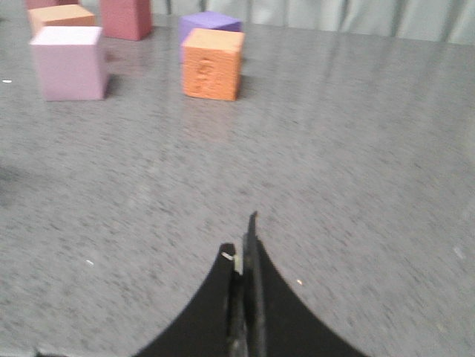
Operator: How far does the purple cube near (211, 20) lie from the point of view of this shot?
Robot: 466 millimeters
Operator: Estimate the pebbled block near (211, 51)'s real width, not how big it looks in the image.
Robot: 61 millimeters
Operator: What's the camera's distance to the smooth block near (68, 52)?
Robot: 369 millimeters
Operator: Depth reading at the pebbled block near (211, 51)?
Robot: 388 millimeters
